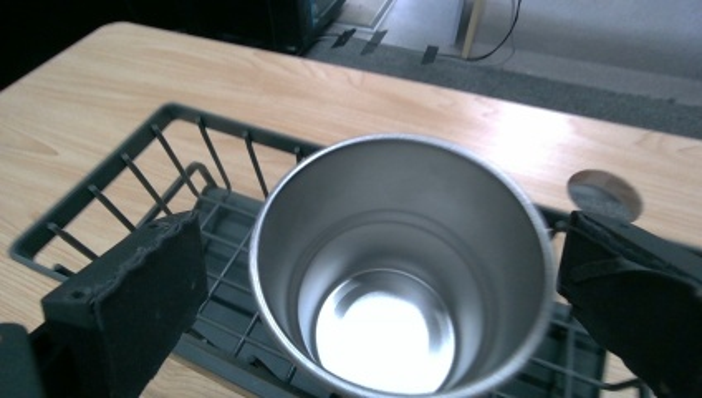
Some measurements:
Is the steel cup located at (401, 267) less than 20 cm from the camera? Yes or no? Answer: Yes.
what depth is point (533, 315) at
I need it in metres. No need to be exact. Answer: 0.09 m.
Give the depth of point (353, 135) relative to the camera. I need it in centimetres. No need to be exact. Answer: 31 cm.
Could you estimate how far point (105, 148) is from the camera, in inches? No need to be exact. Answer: 12 in.
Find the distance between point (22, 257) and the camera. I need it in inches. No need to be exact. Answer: 5 in.
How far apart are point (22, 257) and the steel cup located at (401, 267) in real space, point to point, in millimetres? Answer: 139 mm.
